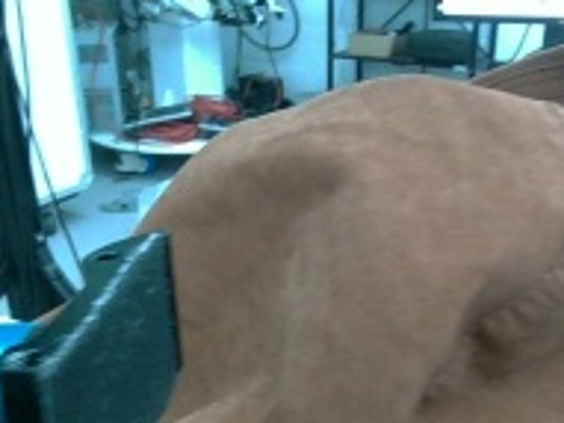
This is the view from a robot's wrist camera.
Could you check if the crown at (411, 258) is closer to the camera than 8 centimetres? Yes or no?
No

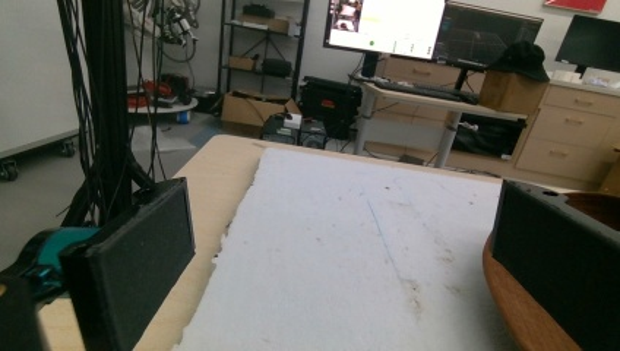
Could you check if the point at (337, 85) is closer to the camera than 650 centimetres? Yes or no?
Yes

